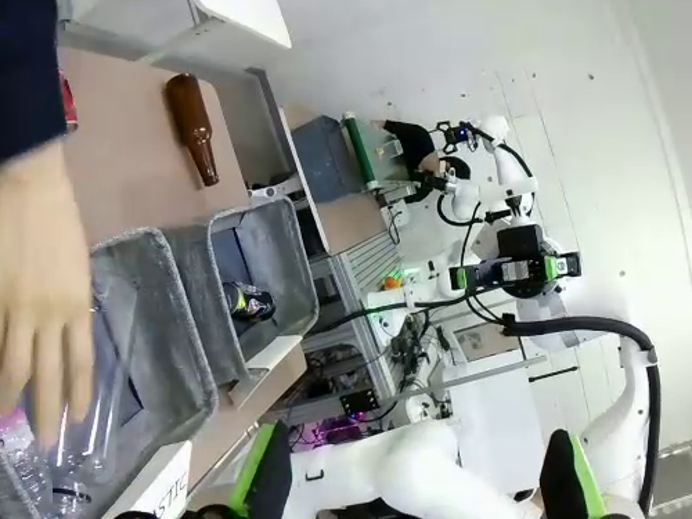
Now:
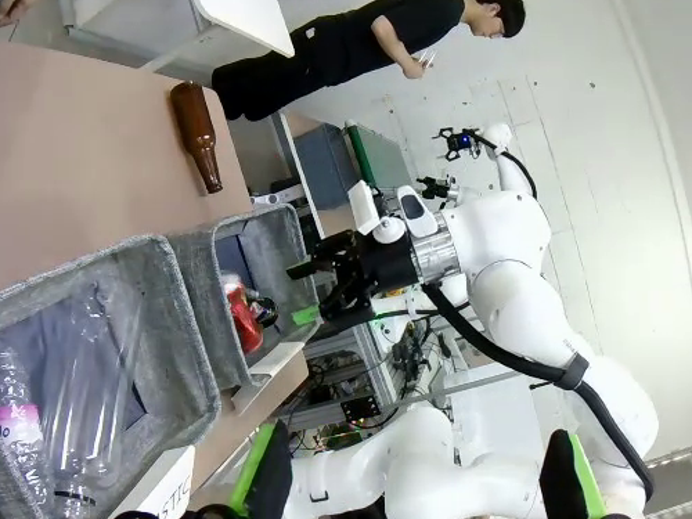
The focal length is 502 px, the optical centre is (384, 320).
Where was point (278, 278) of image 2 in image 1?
[276, 272]
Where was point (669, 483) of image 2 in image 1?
[668, 475]
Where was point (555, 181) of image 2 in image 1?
[554, 175]
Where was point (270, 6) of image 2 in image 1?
out of view
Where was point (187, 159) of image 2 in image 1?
[183, 152]
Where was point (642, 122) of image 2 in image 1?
[641, 115]
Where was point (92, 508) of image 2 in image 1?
[87, 505]
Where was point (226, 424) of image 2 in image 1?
[223, 418]
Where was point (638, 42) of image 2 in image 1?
[637, 35]
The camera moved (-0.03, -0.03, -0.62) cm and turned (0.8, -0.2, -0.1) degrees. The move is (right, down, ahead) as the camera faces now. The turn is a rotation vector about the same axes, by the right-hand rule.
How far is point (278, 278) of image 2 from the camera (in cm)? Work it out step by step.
Match in image 1: (276, 272)
Lens distortion: small
Corrected for the turn = (276, 272) rotated by (-0.8, 0.2, 0.1) degrees = (278, 279)
Parallax in y = 279 - 278 = 1 px, too small to triangulate
Depth by eye ≈ 87.1 cm
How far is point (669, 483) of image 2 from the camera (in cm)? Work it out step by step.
Match in image 1: (668, 475)
Lens distortion: too large to triangulate
Depth by eye ≈ 337.2 cm
